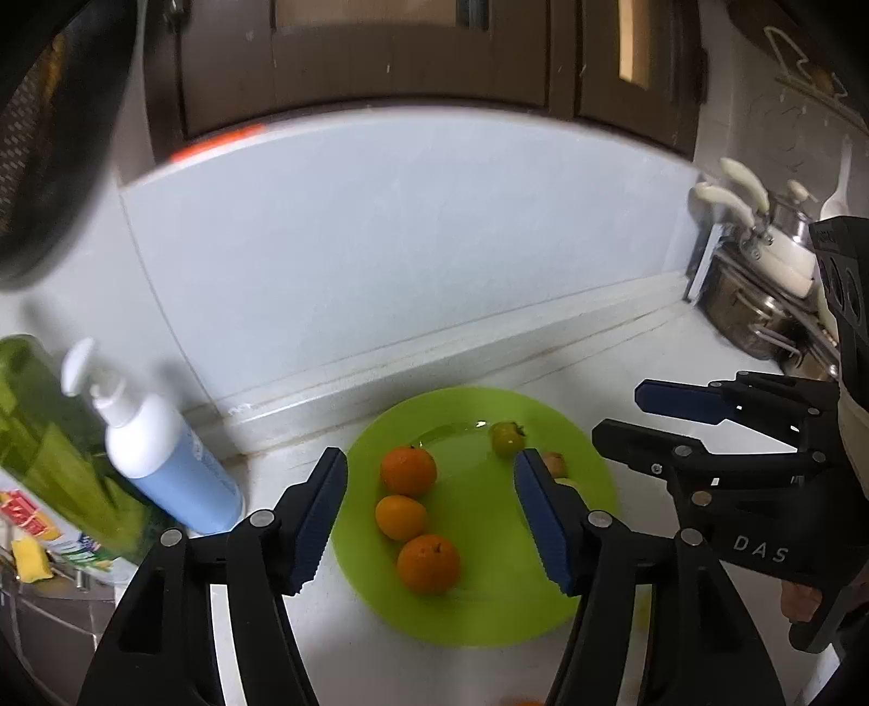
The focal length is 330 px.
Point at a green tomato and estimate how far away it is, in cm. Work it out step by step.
Position in the image: (505, 435)
Opposite edges: (491, 444), (525, 435)
Apparent span = sqrt((525 - 491)**2 + (444 - 435)**2) = 35 px
True span ~ 2.8 cm
Distance from the camera = focal length * true span / apparent span = 330 * 2.8 / 35 = 26.4 cm
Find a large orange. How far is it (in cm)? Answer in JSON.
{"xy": [429, 567], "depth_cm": 17.4}
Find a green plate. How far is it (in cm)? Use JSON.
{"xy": [502, 602], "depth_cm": 17.9}
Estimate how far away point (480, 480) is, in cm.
25.4
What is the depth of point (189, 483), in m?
0.162
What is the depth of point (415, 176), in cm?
20.0
